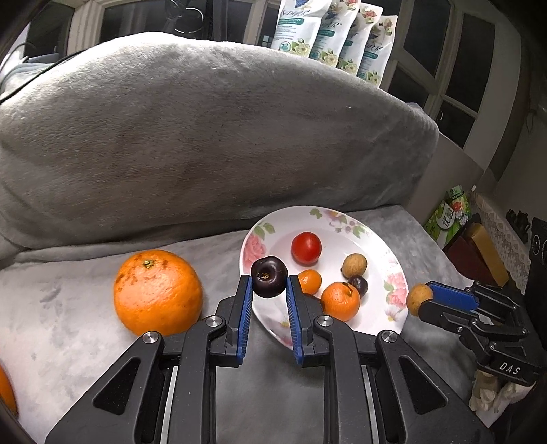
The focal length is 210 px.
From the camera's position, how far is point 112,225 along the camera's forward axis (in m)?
0.162

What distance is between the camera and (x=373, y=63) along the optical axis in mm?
310

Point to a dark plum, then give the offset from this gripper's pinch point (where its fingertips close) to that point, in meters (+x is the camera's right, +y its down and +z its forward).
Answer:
(269, 277), offset (0.000, -0.007, -0.015)

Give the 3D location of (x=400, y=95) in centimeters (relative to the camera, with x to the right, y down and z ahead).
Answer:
(93.4, -94.0, 106.7)

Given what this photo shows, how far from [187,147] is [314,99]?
0.387ft

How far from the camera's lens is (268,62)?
0.128 meters

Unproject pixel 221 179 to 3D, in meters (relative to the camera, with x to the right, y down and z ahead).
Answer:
(-0.042, -0.042, 0.177)

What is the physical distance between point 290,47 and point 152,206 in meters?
0.338

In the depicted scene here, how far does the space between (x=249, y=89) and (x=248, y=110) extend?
1.7cm

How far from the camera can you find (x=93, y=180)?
121mm

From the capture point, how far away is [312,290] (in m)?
0.182

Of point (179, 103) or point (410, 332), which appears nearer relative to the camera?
point (179, 103)

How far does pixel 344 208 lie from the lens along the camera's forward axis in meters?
0.298

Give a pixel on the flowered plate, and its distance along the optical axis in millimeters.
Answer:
(393, 273), 203 millimeters

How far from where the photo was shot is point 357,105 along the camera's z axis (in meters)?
0.184

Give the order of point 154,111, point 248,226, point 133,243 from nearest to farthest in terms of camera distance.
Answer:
point 154,111 → point 133,243 → point 248,226

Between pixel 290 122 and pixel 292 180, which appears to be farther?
pixel 292 180

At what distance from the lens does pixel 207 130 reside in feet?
0.459

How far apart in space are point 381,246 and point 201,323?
8.74 inches
